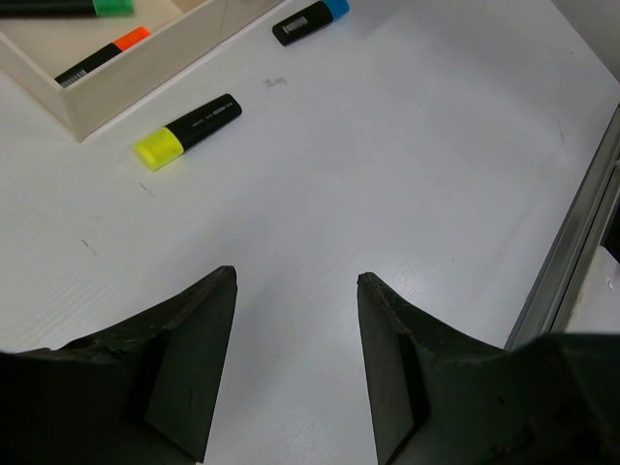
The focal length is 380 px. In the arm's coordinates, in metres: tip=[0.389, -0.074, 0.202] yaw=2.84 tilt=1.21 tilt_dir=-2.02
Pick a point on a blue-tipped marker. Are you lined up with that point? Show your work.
Blue-tipped marker: at (320, 15)
Where the gripper would land if lowered straight down: (222, 318)
Offset right in the image ≈ 0.078 m
Offset up in the image ≈ 0.335 m
Image right, in the arm's axes = (cos(yaw), sin(yaw)) = (cos(2.84), sin(2.84)) = (-0.955, 0.297)
Image up, in the arm's axes = (-sin(yaw), cos(yaw)) = (-0.297, -0.955)
Move = offset right · image right + offset up · image up = 0.078 · (-0.955, 0.297) + 0.335 · (-0.297, -0.955) = (-0.174, -0.297) m
New position = tip + move = (0.389, -0.074) + (-0.174, -0.297) = (0.215, -0.371) m
Distance to move = √((-0.174)² + (-0.297)²) = 0.344 m
Lined up (within 0.02 m)? 0.344 ≥ 0.02, so no
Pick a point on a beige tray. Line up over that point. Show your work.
Beige tray: at (40, 48)
Where the gripper would land if lowered straight down: (222, 318)
Offset right in the image ≈ -0.168 m
Offset up in the image ≈ 0.210 m
Image right, in the arm's axes = (cos(yaw), sin(yaw)) = (cos(2.84), sin(2.84)) = (-0.955, 0.297)
Image up, in the arm's axes = (-sin(yaw), cos(yaw)) = (-0.297, -0.955)
Move = offset right · image right + offset up · image up = -0.168 · (-0.955, 0.297) + 0.210 · (-0.297, -0.955) = (0.098, -0.250) m
New position = tip + move = (0.389, -0.074) + (0.098, -0.250) = (0.487, -0.324) m
Distance to move = √(0.098² + (-0.250)²) = 0.269 m
Lined up already (within 0.02 m)? 0.269 ≥ 0.02, so no
